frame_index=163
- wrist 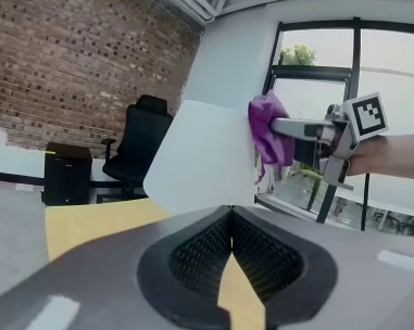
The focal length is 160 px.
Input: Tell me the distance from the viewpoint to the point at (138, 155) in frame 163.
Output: Looks like 1.7 metres.
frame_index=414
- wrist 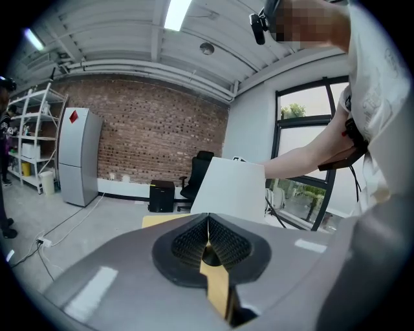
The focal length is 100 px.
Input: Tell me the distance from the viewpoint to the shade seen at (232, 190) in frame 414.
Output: 0.2 metres.
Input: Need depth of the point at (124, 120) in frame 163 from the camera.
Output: Estimated at 1.8 metres.
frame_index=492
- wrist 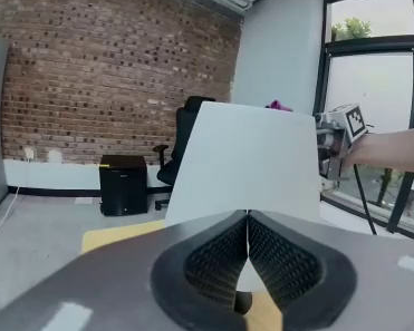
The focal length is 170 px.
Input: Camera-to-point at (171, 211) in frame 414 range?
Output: About 1.6 metres.
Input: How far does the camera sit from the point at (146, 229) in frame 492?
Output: Estimated at 0.5 metres.
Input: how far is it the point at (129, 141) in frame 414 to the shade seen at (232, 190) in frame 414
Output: 2.0 metres
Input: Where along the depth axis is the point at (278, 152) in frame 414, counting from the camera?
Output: That's 1.4 metres.
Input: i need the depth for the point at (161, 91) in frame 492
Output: 1.8 metres from the camera.
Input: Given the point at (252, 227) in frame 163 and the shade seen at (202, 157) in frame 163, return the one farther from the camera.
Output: That would be the shade seen at (202, 157) in frame 163.
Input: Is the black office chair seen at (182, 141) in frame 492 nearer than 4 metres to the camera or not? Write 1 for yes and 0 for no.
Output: 1
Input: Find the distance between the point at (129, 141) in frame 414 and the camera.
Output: Around 1.5 metres.
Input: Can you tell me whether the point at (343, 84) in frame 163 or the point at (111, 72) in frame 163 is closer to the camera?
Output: I'd say the point at (343, 84) in frame 163.
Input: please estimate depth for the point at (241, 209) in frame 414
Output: 0.2 metres, roughly.
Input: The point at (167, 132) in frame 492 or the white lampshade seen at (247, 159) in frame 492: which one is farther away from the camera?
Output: The farther one is the point at (167, 132) in frame 492.
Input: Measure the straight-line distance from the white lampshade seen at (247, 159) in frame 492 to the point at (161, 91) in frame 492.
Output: Around 1.9 metres, point to point.
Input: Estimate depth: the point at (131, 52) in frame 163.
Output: About 1.5 metres from the camera.
